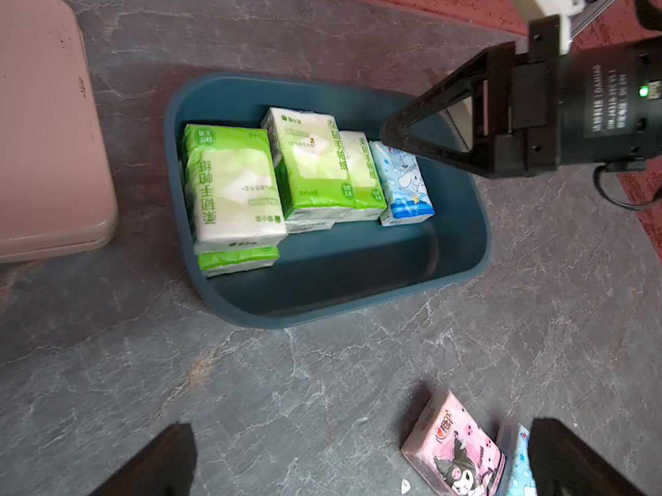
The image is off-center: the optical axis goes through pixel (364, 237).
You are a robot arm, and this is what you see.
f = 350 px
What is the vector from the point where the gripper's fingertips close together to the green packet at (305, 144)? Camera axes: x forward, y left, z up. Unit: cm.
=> [15.7, 4.1, 11.4]
